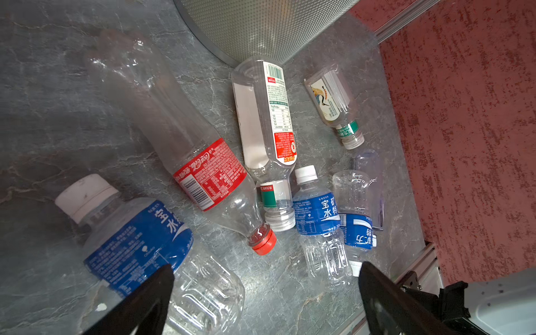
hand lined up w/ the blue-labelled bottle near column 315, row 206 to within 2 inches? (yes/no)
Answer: No
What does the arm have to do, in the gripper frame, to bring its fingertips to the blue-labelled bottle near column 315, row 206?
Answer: Right by 2.8 inches, down by 2.9 inches and forward by 5.7 inches
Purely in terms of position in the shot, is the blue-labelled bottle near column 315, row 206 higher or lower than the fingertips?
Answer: Higher
